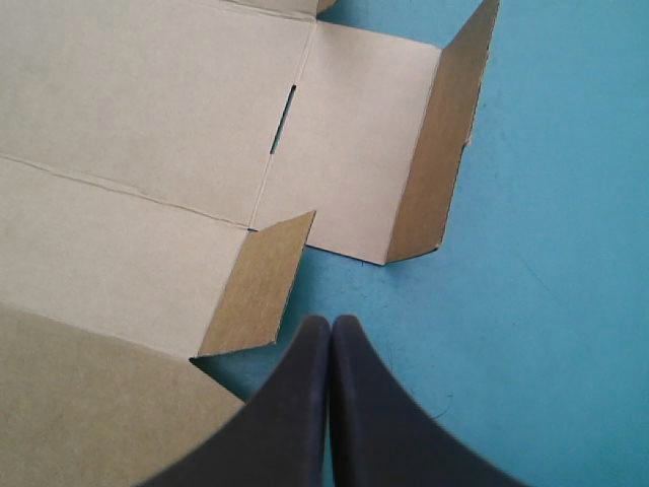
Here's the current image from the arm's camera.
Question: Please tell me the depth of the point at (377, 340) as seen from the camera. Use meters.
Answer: around 0.346 metres

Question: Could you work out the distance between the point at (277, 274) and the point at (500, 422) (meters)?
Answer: around 0.181 metres

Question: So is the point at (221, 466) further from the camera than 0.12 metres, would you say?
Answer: no

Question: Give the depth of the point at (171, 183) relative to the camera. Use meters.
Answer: around 0.377 metres

